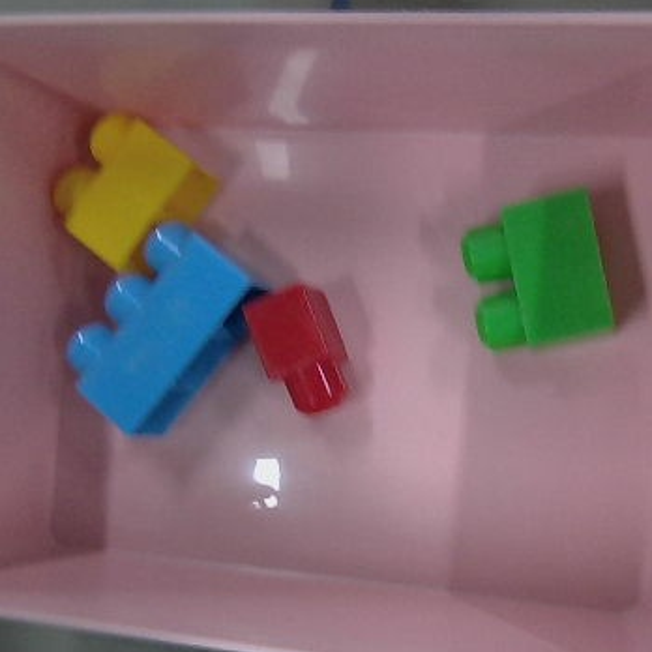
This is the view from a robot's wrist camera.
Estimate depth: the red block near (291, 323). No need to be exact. Estimated at 39 cm.
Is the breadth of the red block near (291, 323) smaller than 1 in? No.
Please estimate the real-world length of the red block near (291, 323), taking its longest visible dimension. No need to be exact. Roughly 6 cm at its longest.
